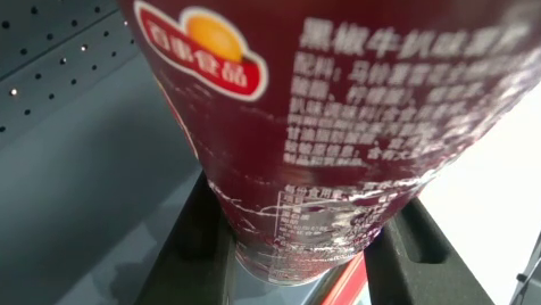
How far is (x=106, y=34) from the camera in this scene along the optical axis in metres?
0.359

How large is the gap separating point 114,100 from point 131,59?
6.1cm

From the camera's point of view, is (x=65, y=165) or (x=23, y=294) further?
(x=65, y=165)

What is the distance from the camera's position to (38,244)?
266 millimetres

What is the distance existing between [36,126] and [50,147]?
0.032 metres

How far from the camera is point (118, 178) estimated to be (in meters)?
0.305

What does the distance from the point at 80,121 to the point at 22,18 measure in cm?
9.4

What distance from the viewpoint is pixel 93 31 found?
34.4 centimetres

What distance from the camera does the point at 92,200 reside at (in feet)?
0.954

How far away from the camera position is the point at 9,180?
0.298 meters

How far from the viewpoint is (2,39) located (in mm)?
283

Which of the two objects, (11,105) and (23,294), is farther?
(11,105)

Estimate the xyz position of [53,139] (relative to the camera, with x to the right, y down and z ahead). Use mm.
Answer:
(-193, -12, 328)

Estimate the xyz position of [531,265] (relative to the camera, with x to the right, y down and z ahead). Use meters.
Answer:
(0.301, 0.131, 0.424)

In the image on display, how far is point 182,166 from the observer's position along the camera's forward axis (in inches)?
12.42

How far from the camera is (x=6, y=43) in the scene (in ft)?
0.941

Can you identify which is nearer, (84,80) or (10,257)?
(10,257)

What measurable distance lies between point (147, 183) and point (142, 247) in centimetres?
5.7

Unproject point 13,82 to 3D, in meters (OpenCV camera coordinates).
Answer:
(-0.213, -0.058, 0.304)

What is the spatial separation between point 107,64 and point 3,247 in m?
0.196

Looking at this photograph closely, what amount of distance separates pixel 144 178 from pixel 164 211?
0.038m
